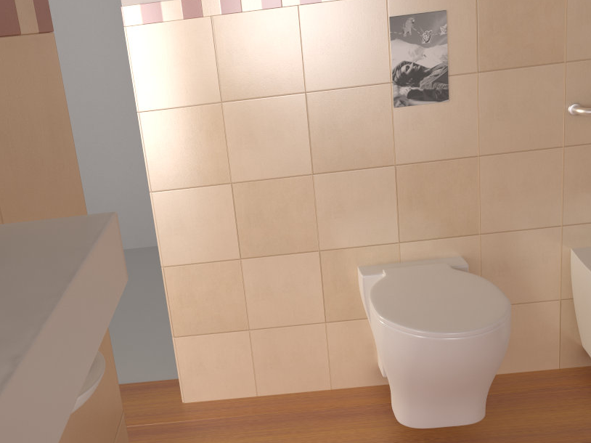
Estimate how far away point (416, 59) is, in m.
1.988
